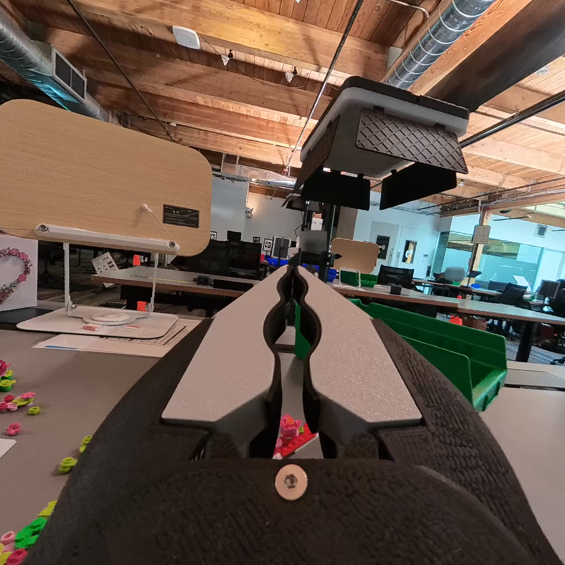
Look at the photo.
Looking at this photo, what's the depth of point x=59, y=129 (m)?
0.5
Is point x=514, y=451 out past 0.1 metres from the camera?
yes
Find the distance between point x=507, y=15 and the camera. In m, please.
2.0
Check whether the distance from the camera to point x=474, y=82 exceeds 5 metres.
no
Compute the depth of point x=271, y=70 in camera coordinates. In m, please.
4.0
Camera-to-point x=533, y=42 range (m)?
1.8
